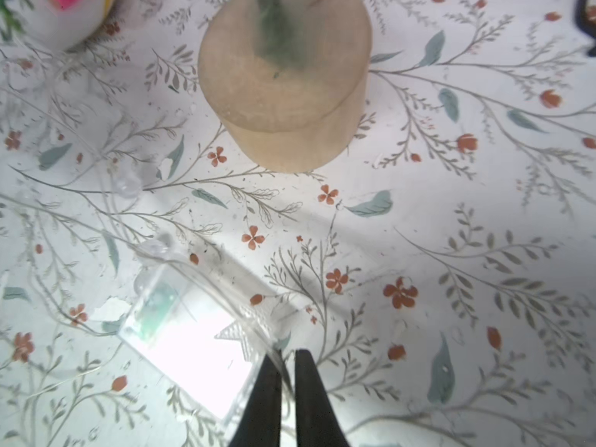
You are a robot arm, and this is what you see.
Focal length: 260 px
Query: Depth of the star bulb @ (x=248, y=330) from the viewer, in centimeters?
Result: It's about 15.6 centimeters away.
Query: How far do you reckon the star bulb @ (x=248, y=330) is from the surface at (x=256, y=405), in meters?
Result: Close to 0.091 meters.
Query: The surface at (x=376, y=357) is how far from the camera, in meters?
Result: Its depth is about 0.144 meters.
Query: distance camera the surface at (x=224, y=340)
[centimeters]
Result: 15.6 centimeters or so.
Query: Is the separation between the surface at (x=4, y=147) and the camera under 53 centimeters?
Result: Yes
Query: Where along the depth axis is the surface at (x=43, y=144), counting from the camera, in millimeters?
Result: 209 millimeters from the camera.
